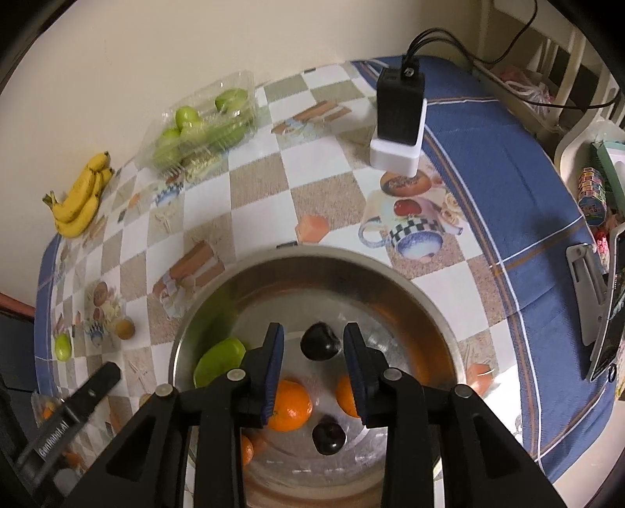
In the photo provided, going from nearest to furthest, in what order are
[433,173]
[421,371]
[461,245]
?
1. [421,371]
2. [461,245]
3. [433,173]

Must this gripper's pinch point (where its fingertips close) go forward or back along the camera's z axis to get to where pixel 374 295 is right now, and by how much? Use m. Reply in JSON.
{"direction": "forward", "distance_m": 0.043}

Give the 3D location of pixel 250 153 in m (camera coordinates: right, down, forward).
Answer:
(-0.075, -0.142, 0.264)

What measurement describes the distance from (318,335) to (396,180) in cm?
16.3

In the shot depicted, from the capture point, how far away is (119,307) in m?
0.245

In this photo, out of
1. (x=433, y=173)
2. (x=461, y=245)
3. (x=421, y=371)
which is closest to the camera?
(x=421, y=371)

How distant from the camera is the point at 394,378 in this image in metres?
0.071

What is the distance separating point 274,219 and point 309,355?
13.0cm

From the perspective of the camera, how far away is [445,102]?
235 millimetres

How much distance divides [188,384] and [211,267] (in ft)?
0.382

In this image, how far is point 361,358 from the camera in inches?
3.36

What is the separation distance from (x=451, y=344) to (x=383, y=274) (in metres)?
0.068

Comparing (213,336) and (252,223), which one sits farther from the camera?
(252,223)

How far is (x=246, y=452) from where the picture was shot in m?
0.146

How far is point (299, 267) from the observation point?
0.598ft

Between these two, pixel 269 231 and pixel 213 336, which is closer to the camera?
pixel 213 336

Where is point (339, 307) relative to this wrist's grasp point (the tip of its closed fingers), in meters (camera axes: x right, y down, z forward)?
(0.021, -0.006, 0.058)

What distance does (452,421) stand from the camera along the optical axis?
52 mm

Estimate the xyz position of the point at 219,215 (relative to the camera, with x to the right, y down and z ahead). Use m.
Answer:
(-0.100, -0.059, 0.244)

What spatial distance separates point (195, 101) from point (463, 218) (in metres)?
0.403

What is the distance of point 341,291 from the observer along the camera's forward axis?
18.6cm

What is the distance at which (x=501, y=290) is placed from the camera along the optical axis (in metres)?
0.161

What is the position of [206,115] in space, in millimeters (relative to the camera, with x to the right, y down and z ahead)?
(-166, -242, 295)

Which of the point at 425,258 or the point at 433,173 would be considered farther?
the point at 433,173

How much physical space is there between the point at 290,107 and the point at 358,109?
0.096 metres

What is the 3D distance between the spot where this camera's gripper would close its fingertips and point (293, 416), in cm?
6.8

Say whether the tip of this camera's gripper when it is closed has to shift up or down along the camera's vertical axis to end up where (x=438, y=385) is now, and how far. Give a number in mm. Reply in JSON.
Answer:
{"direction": "down", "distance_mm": 49}
